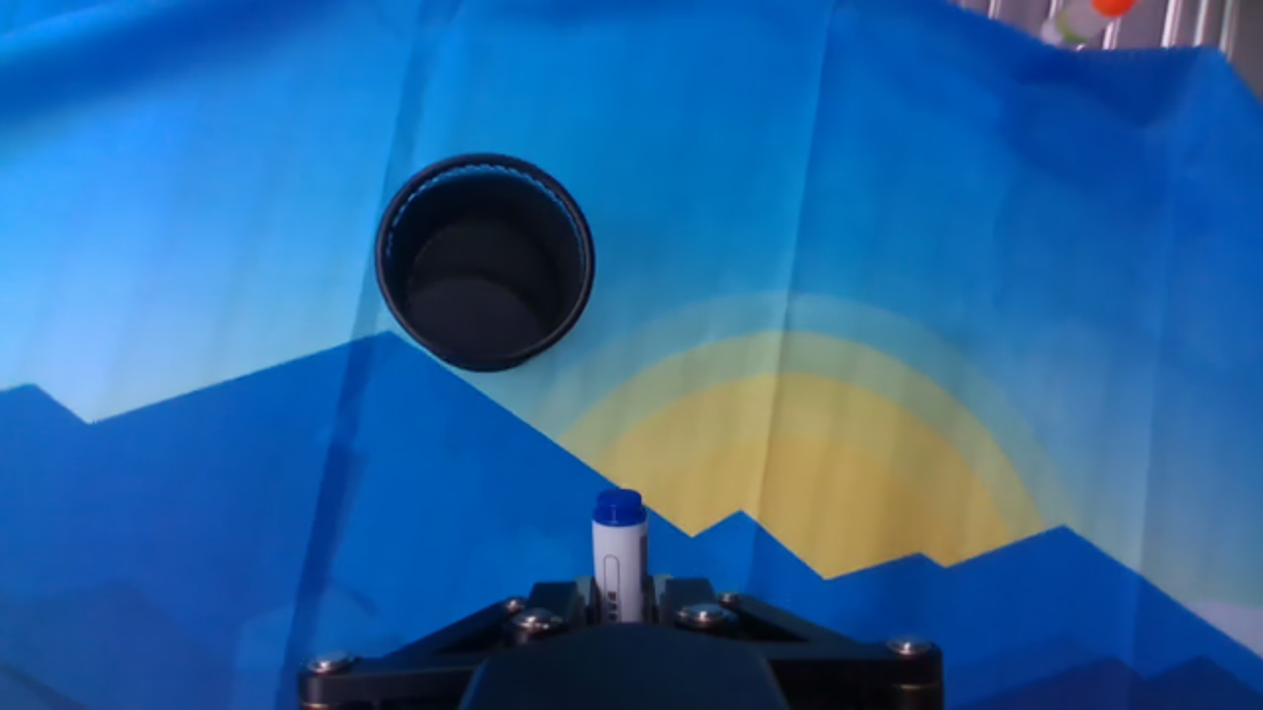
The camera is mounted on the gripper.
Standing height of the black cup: 9.2 cm
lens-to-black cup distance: 45.7 cm
